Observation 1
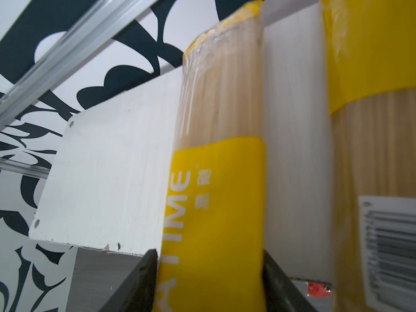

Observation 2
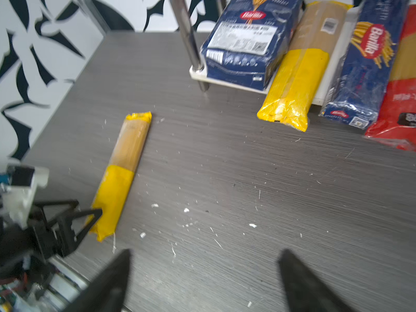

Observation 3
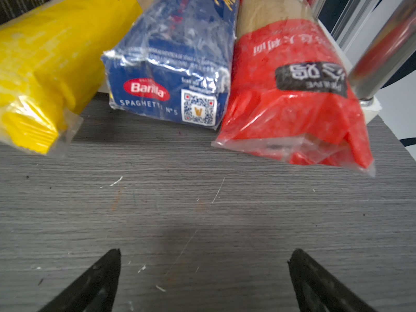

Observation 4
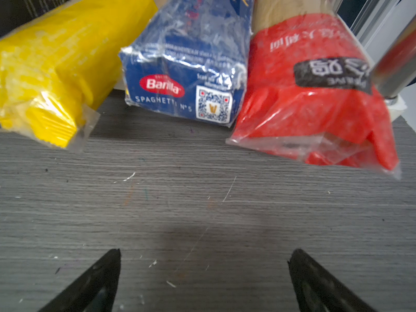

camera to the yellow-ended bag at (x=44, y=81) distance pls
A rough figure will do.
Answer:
About 8 centimetres.
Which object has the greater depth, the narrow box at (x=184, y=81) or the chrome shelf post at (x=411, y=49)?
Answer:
The chrome shelf post.
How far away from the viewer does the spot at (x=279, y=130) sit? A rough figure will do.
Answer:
About 8 centimetres.
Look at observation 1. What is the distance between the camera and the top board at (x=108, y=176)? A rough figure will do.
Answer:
About 21 centimetres.
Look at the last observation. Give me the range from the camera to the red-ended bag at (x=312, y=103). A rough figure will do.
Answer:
About 8 centimetres.
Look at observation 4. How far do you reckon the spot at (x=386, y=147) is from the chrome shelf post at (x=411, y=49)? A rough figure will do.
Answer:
About 9 centimetres.
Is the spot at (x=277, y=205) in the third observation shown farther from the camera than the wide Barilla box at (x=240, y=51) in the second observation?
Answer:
No.
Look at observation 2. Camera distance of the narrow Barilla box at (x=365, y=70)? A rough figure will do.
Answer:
About 28 centimetres.
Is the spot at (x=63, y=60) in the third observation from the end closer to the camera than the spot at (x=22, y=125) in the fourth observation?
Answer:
No.
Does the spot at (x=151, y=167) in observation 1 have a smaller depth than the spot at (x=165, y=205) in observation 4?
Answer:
No.
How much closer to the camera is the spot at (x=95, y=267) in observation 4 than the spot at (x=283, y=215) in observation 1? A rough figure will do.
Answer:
3 centimetres.
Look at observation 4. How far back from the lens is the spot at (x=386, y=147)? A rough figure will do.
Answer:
About 8 centimetres.
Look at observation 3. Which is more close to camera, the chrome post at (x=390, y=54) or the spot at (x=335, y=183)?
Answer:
The chrome post at (x=390, y=54).
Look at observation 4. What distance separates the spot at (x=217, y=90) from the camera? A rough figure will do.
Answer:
About 9 centimetres.
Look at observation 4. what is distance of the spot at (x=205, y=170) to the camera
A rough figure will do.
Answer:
About 17 centimetres.
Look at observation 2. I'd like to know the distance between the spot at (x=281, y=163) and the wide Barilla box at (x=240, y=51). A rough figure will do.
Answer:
About 22 centimetres.
